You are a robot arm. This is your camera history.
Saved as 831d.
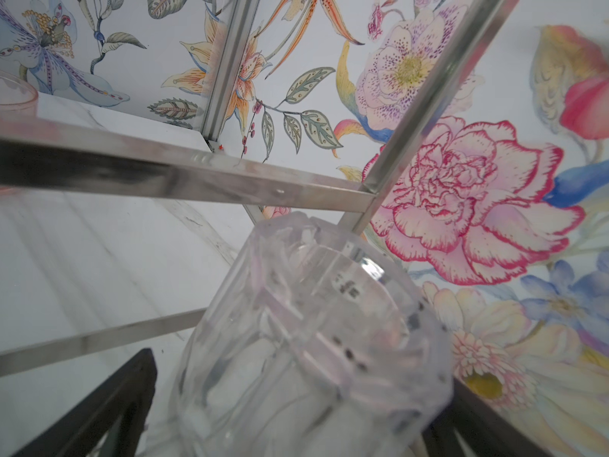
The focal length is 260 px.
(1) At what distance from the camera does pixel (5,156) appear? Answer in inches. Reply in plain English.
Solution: It's roughly 1.8in from the lens.
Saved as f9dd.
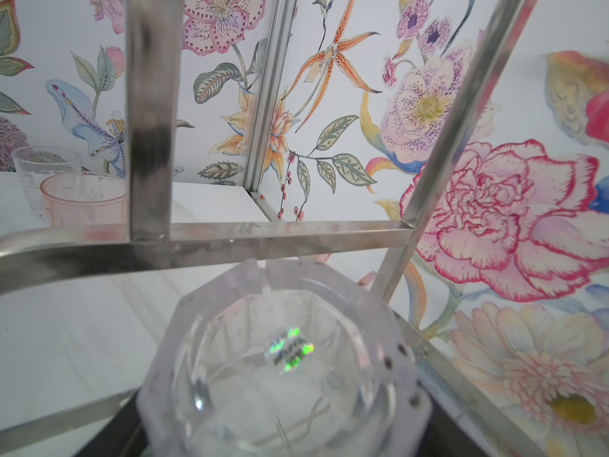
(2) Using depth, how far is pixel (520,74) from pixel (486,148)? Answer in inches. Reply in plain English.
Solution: Around 2.3in.
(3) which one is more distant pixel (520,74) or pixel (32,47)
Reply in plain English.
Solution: I'd go with pixel (32,47).
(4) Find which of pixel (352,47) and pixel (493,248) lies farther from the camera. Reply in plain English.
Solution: I think pixel (352,47).
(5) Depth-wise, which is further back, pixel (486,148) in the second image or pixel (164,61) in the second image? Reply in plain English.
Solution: Pixel (486,148) in the second image is the farther one.
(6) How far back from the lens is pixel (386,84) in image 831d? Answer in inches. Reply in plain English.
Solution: About 10.8in.
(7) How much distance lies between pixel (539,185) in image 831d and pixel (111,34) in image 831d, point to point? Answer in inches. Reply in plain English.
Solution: Straight line: 22.4in.
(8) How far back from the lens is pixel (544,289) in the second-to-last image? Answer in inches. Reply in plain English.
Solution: Close to 7.7in.
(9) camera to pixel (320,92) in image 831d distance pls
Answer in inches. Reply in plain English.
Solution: 13.3in.
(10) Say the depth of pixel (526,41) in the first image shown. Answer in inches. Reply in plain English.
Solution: Close to 7.8in.
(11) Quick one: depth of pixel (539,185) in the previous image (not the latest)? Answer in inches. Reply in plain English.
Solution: I'd say 7.8in.
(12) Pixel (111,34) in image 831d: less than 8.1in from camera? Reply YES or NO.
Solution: NO.
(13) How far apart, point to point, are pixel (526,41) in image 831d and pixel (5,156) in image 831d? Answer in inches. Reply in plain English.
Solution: 11.6in
